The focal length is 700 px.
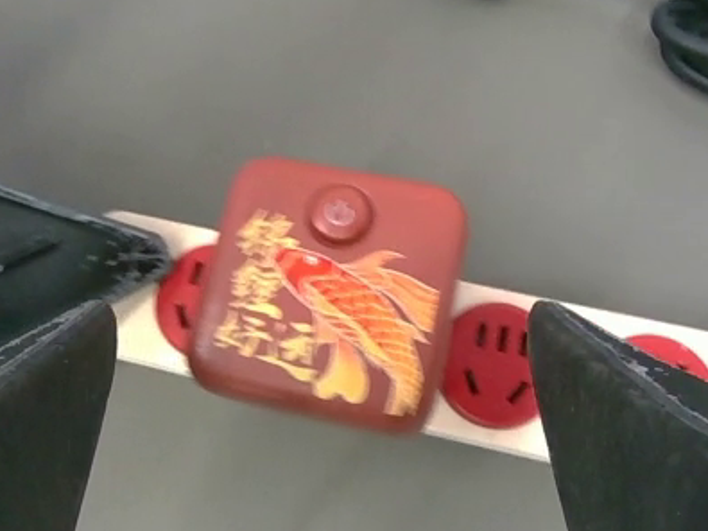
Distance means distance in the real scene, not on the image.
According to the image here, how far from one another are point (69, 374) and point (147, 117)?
0.160 m

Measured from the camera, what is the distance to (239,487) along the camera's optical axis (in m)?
0.228

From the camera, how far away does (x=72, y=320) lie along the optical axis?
0.424 ft

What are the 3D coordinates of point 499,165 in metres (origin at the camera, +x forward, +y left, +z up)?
(0.250, -0.052, 0.035)

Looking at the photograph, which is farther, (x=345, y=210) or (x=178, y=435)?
(x=178, y=435)

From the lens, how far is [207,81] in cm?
26.5

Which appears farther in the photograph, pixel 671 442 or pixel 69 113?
pixel 69 113

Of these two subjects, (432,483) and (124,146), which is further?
(124,146)

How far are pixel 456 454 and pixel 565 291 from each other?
65 millimetres

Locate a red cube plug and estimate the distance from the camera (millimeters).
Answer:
(330, 280), 153 millimeters

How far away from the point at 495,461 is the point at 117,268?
0.130 m

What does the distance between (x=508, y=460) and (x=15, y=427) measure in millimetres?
163

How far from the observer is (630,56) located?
25.9 centimetres

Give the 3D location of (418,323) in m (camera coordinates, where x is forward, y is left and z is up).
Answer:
(0.150, -0.014, -0.012)

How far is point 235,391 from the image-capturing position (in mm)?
151

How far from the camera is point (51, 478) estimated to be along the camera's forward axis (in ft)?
0.383

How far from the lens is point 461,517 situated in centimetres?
22.3

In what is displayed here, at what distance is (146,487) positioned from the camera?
0.752 feet
